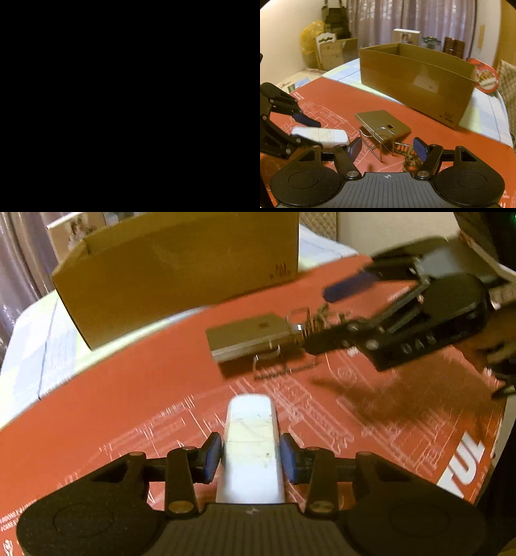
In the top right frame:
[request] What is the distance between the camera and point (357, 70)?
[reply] 511 millimeters.
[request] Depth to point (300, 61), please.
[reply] 1230 millimeters.
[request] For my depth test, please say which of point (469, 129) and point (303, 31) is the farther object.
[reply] Point (303, 31).
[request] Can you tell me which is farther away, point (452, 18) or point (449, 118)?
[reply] Point (452, 18).
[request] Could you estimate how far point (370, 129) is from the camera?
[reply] 203 millimeters.
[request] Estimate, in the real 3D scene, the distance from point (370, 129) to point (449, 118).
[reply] 179 millimeters.
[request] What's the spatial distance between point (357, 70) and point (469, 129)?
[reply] 492 millimeters.
